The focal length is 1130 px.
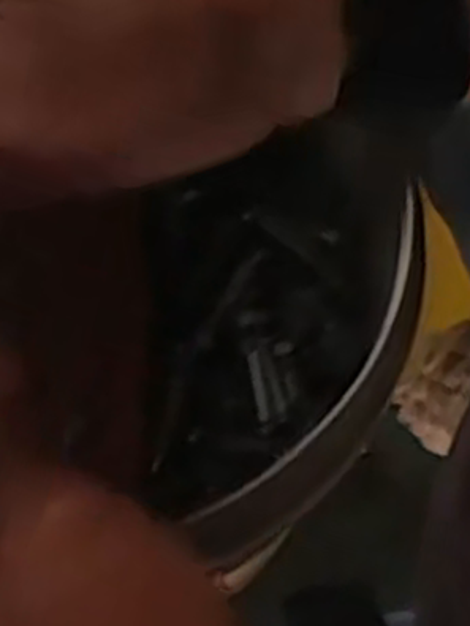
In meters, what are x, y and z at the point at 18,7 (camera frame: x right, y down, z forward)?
(-0.042, -0.059, 0.213)

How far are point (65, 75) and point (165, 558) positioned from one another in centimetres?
9.6

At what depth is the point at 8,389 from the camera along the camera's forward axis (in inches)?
9.77

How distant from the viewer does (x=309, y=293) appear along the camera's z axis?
0.542m

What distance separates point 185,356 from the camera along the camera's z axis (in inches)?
20.67

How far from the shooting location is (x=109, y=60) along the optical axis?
21.3cm

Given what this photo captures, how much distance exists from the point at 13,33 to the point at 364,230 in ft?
1.135

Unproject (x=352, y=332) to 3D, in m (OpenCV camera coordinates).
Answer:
(0.055, 0.009, 0.546)

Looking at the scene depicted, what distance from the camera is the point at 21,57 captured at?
209mm

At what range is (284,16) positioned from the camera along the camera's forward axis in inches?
9.00

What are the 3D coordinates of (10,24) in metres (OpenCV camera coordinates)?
(-0.043, -0.055, 0.211)

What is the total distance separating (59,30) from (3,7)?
0.52 inches

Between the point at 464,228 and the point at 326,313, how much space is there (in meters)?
0.108

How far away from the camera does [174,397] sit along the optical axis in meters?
0.526

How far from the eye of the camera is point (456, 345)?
0.551 m

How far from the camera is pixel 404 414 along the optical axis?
1.992 ft
